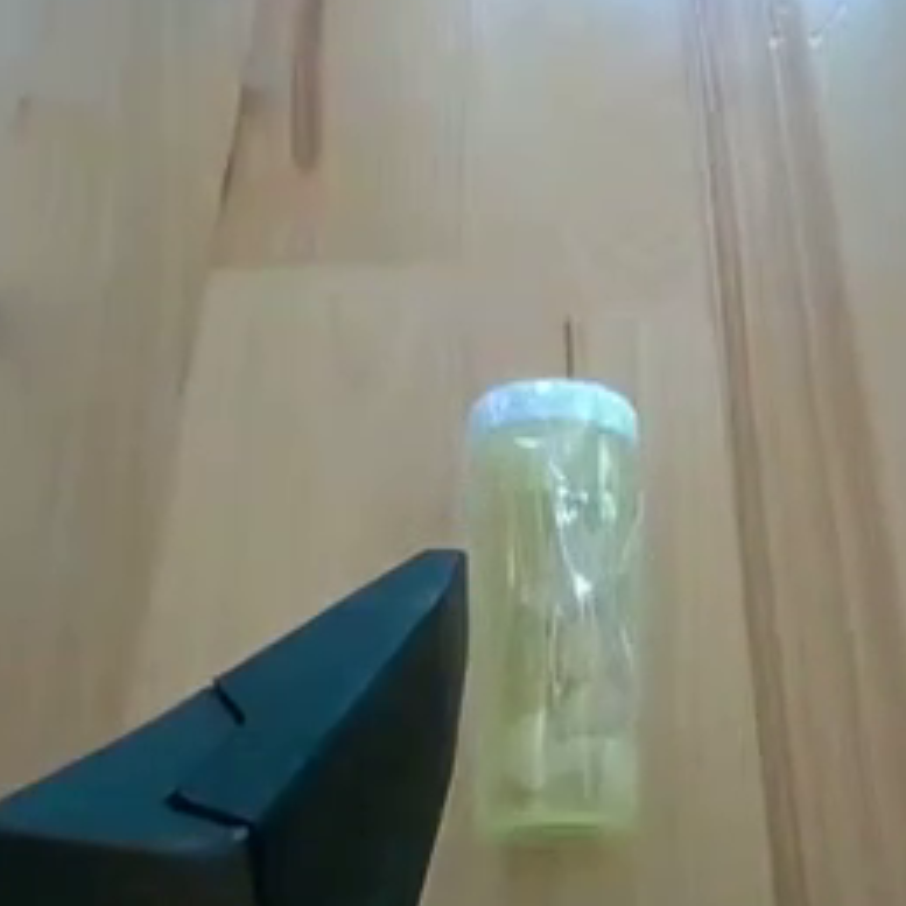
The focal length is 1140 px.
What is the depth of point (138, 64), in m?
0.244
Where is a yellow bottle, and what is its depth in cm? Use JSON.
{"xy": [554, 494], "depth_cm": 17.7}
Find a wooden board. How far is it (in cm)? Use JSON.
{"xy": [400, 92], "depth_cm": 23.7}
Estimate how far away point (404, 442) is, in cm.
19.2
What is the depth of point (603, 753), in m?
0.164
